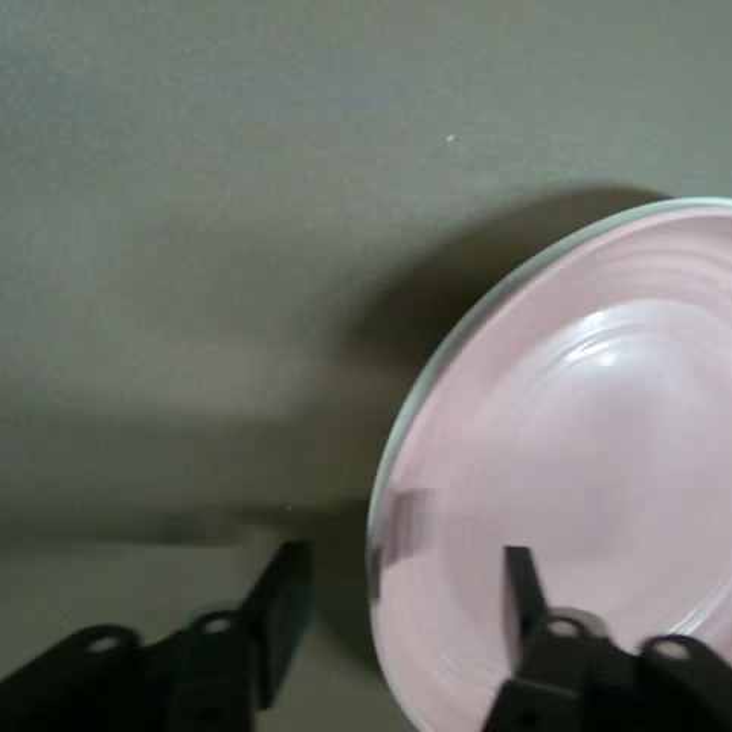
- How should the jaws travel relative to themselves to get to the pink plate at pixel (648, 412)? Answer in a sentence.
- In gripper coordinates, the offset from the fingertips to the pink plate is 7.7 cm right, 4.7 cm up and 3.1 cm forward.
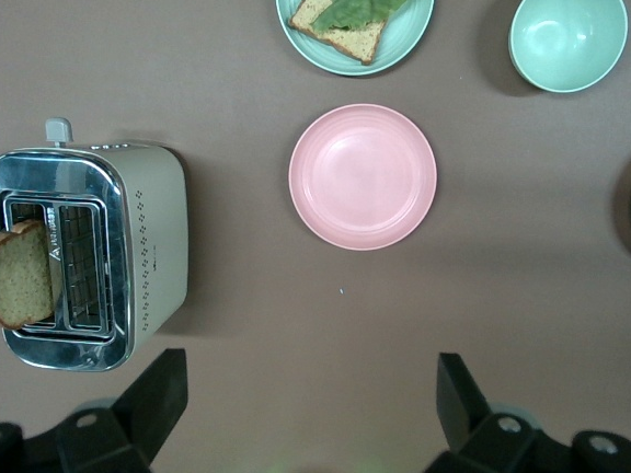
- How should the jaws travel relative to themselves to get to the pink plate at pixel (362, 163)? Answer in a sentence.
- In gripper coordinates, the offset from the fingertips to the pink plate is 4.0 cm right, 9.5 cm up and 43.4 cm forward.
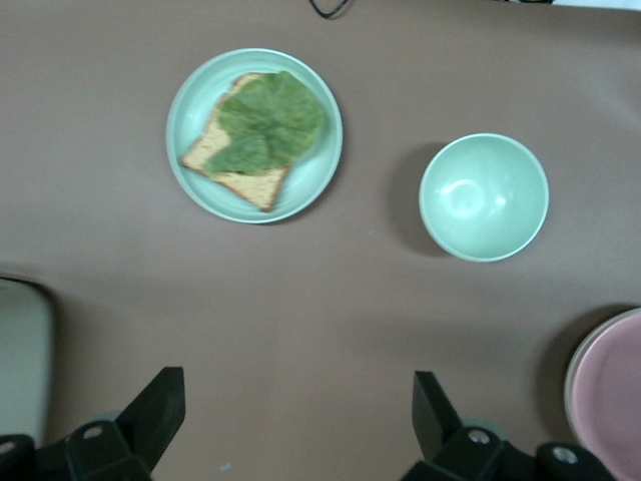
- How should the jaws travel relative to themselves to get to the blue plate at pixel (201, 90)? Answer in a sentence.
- In gripper coordinates, the offset from the fingertips to the blue plate at pixel (201, 90) is 13.2 cm left, 21.5 cm up and 30.4 cm forward.
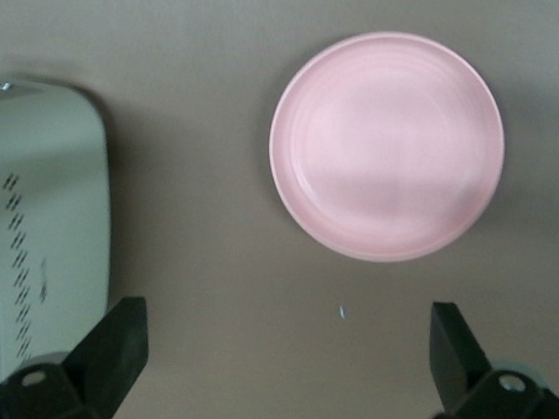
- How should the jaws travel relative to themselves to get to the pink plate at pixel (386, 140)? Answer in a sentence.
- In gripper coordinates, the offset from the fingertips to the pink plate is 6.9 cm right, 4.3 cm up and 27.0 cm forward.
